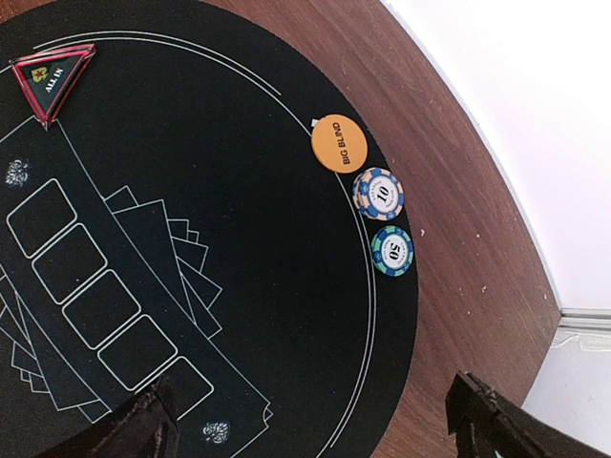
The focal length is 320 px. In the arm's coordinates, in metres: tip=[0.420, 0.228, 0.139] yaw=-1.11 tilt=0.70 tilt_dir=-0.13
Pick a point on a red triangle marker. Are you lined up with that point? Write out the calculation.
Red triangle marker: at (48, 75)
Where the gripper would land if lowered vertically: (235, 336)
Gap right in the picture ≈ -0.149 m
Gap up in the picture ≈ 0.170 m
Picture right, in the arm's axes = (cos(yaw), sin(yaw)) = (cos(-1.11), sin(-1.11)) = (0.445, -0.896)
Picture up, in the arm's axes = (-sin(yaw), cos(yaw)) = (0.896, 0.445)
Move = gap right · picture right + gap up · picture up = -0.149 · (0.445, -0.896) + 0.170 · (0.896, 0.445) = (0.086, 0.209) m
New position = tip + move = (0.420, 0.228) + (0.086, 0.209) = (0.506, 0.437) m
Distance to move = √(0.086² + 0.209²) = 0.226 m
Lined up (within 0.02 m)? 0.226 ≥ 0.02, so no
